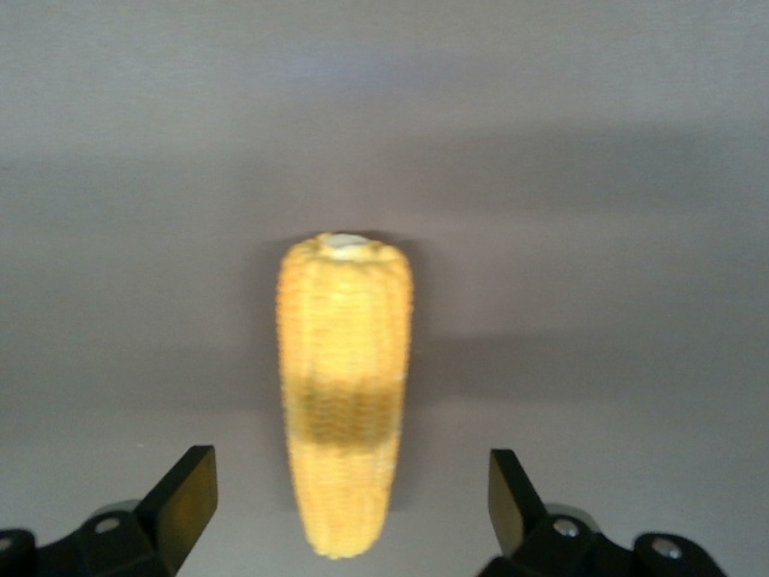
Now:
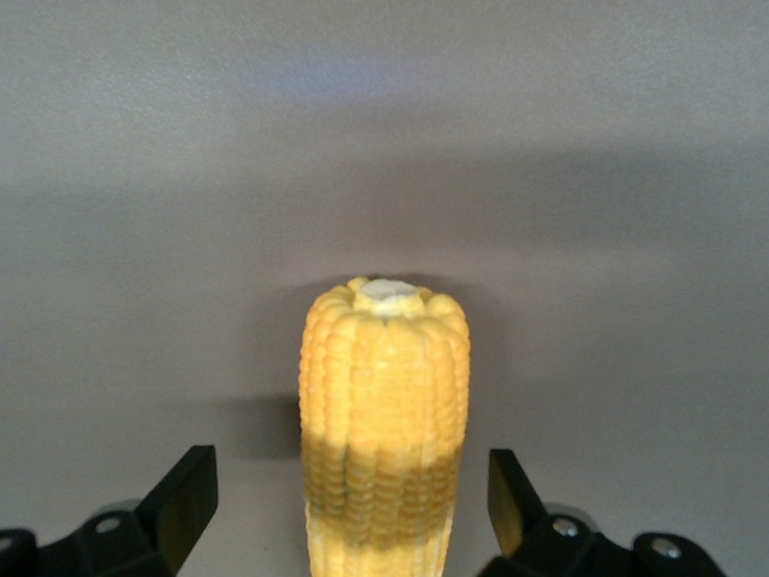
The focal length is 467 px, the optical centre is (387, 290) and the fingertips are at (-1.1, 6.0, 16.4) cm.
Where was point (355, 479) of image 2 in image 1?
[319, 384]
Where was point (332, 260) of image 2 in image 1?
[306, 219]
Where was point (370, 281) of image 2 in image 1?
[334, 235]
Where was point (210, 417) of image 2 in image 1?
[199, 356]
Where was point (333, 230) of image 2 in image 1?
[307, 195]
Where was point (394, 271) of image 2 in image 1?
[357, 228]
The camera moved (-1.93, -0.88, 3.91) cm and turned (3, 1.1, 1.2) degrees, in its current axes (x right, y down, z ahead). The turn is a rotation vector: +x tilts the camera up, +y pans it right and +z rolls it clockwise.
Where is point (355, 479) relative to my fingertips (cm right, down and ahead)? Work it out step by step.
Same point in image 1: (319, 384)
Lens distortion: small
With the camera's turn undone = (319, 384) rotated by (-3, -1.1, -1.2) degrees = (311, 412)
Shift in y = 412 - 479 = -67 px
Pixels from centre = 412 - 290 = 122 px
Depth = (focal length * move down - pixels from centre * move ahead) / shift = (467 * (-0.88) - 122 * 3.91) / (-67) = (-410.96 - 477.02) / (-67) = -887.98 / (-67) = 13.3 cm
Right of the camera = (x - centre x) * depth / focal length = (355 - 387) * 13.3 / 467 = -0.9 cm
Down from the camera = (y - centre y) * depth / focal length = (479 - 290) * 13.3 / 467 = 5.4 cm
Offset = (right, down, depth) - fingertips = (-0.9, 5.4, 13.3) - (-1.1, 6.0, 16.4) = (0.2, -0.6, -3.1) cm
If I closed now, would that point be between the fingertips? maybe
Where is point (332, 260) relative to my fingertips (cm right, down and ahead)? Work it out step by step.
Same point in image 1: (306, 219)
Lens distortion: small
With the camera's turn undone = (306, 219) rotated by (-3, -1.1, -1.2) degrees = (296, 245)
Shift in x = 296 - 332 = -36 px
Pixels from centre = 296 - 387 = -91 px
Depth = (focal length * move right - pixels from centre * move ahead) / shift = (467 * (-1.93) - (-91) * 3.91) / (-36) = (-901.31 - (-355.81)) / (-36) = -545.5 / (-36) = 15.2 cm
Right of the camera = (x - centre x) * depth / focal length = (332 - 387) * 15.2 / 467 = -1.8 cm
Down from the camera = (y - centre y) * depth / focal length = (260 - 290) * 15.2 / 467 = -1.0 cm
Offset = (right, down, depth) - fingertips = (-1.8, -1.0, 15.2) - (-1.1, 6.0, 16.4) = (-0.7, -7.0, -1.2) cm
If I closed now, would that point be between the fingertips? no
